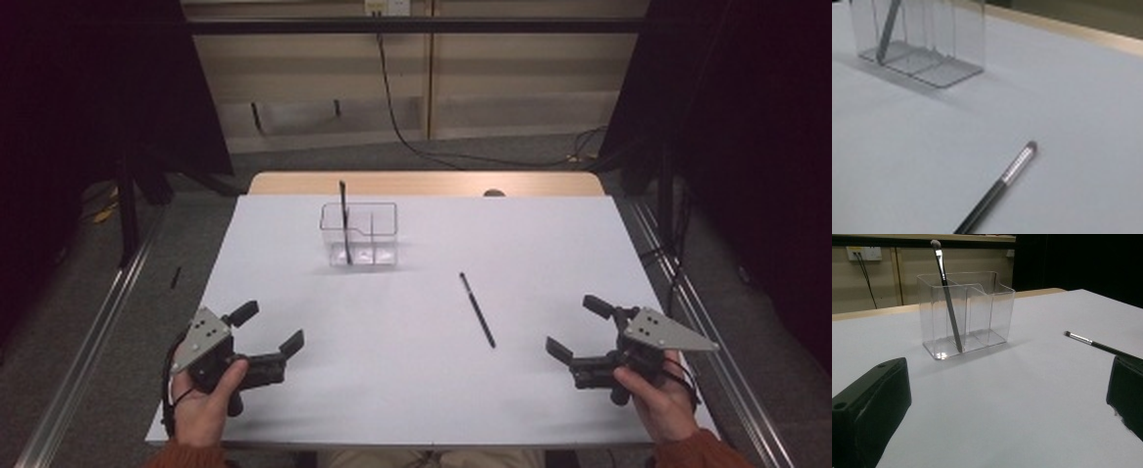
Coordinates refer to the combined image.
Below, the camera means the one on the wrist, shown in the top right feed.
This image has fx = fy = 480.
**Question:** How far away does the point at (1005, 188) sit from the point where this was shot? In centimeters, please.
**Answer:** The point at (1005, 188) has a depth from the camera of 28.3 centimeters.

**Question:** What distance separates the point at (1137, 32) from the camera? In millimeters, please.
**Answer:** The distance between the lens and the point at (1137, 32) is 1621 millimeters.

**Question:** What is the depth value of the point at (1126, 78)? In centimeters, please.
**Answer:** From the lens, the point at (1126, 78) is about 42.5 centimeters away.

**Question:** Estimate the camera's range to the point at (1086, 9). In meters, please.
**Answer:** Seen from the camera, the point at (1086, 9) lies at a depth of 1.711 meters.

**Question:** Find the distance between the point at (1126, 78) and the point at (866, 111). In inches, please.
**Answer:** The real-world distance between the point at (1126, 78) and the point at (866, 111) is approximately 8.9 inches.

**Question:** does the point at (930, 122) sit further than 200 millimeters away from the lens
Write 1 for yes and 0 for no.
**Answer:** 1

